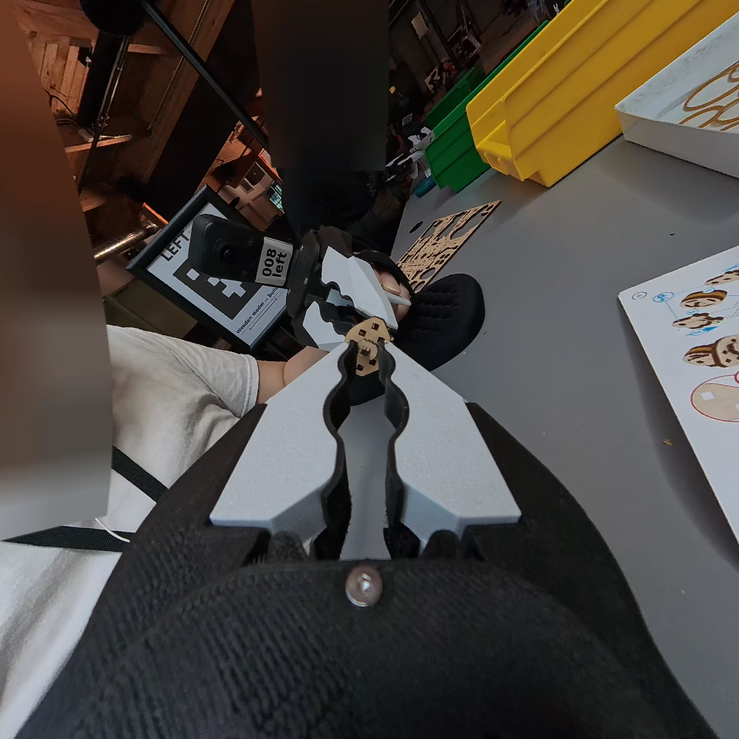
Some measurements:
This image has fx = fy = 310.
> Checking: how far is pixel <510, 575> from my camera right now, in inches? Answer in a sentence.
From the lens, pixel <510, 575> is about 2.0in away.
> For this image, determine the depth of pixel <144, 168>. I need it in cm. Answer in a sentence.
Relative to the camera, pixel <144, 168> sits at a depth of 469.2cm.
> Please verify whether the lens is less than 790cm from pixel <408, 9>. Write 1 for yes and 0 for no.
1
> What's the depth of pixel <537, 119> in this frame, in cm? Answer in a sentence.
From the lens, pixel <537, 119> is about 29.5cm away.
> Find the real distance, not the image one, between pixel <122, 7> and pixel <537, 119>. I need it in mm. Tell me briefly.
Straight-line distance, pixel <122, 7> to pixel <537, 119>: 1838mm.
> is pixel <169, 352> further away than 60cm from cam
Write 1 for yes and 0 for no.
0
